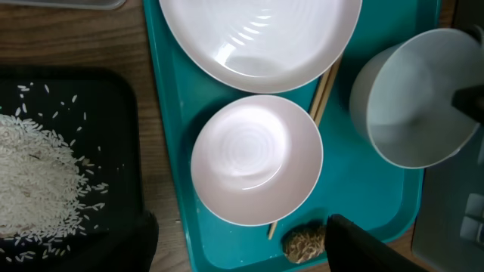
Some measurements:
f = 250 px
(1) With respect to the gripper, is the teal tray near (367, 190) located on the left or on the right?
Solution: right
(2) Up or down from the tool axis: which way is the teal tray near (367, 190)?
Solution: down
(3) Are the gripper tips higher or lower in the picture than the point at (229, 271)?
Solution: higher
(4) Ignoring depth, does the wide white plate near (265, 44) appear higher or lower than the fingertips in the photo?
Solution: higher
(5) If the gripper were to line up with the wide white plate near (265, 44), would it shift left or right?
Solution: right
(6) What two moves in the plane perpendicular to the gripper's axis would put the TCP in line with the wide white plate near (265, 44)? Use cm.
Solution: right 2.1 cm, then up 4.9 cm
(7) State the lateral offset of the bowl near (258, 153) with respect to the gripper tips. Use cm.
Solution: right 1.6 cm
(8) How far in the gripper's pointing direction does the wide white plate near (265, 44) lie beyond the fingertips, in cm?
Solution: 17.8 cm
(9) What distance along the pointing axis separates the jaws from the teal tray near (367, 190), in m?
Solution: 0.181 m
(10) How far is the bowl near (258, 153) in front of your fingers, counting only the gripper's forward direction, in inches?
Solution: 5.9 in
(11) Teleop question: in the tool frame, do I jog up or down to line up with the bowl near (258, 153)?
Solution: down
